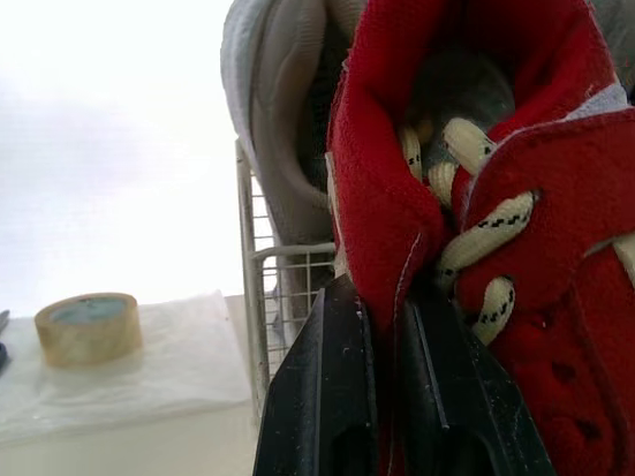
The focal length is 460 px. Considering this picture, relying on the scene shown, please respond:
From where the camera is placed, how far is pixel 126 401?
38.9cm

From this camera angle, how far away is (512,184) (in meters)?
0.078

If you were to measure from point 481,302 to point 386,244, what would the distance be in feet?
0.069

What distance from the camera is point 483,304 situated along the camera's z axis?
3.19 inches

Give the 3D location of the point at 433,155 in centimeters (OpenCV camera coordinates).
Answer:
(2.5, -1.8, 9.7)

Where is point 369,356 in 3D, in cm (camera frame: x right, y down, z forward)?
(0.8, 1.8, 6.7)

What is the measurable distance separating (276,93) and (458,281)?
0.426 ft

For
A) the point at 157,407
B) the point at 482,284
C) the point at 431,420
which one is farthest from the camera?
the point at 157,407

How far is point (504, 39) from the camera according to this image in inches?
3.63

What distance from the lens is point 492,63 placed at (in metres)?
0.097

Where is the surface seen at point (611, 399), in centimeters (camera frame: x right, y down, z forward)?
(5.5, 3.0, 8.2)

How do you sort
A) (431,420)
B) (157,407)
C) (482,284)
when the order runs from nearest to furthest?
(431,420) < (482,284) < (157,407)

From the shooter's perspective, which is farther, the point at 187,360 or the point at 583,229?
the point at 187,360

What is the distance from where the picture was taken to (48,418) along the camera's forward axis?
1.198ft

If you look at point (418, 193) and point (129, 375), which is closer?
point (418, 193)

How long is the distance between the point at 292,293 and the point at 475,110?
0.132m

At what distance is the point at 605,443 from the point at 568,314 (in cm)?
2.6

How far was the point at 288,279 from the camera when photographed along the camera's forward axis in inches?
8.22

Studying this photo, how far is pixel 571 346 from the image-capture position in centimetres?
8.2

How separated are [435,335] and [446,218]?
2.4cm

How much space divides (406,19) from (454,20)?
1.5 cm

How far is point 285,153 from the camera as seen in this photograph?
186 mm
